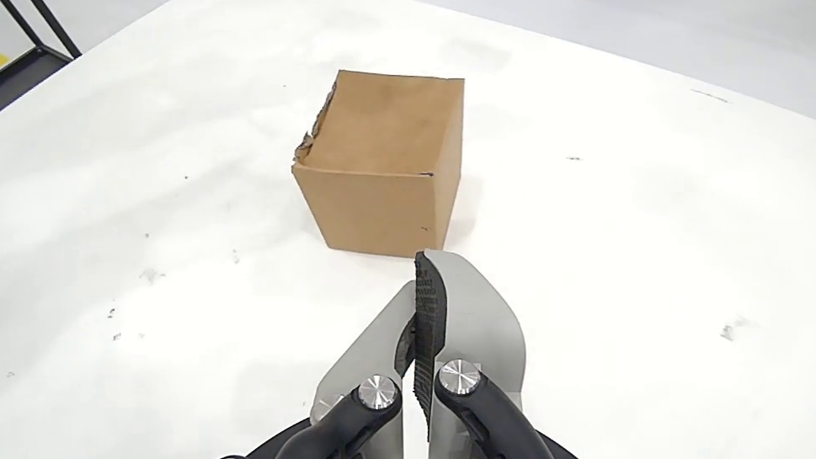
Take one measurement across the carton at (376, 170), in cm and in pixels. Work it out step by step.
Actual size ≈ 11.3 cm
Opposite edges: (370, 253), (383, 74)
Size in the image = √((383 − 370)² + (253 − 74)²) = 179 px
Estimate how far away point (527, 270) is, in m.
0.268
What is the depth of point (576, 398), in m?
0.223
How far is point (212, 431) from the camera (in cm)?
22.8
